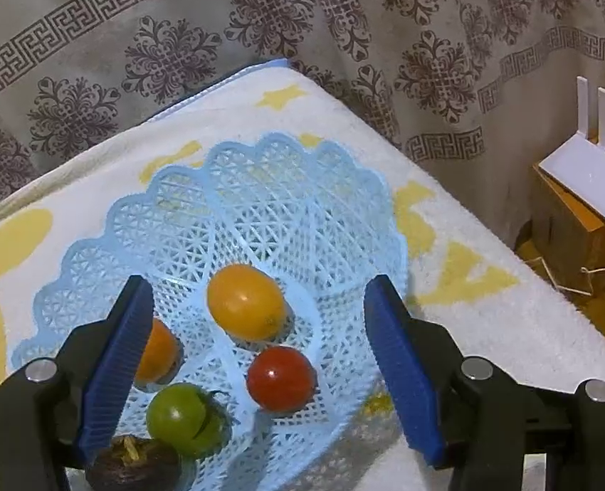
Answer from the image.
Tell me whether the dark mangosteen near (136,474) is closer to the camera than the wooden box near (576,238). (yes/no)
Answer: Yes.
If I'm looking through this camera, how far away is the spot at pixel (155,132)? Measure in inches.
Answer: 17.2 inches.
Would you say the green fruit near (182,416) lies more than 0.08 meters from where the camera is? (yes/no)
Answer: Yes.
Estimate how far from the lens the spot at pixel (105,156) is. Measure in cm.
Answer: 45.3 centimeters.
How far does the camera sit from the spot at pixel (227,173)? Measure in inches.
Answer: 10.5 inches.
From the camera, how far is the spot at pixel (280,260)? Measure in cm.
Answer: 25.6 centimeters.
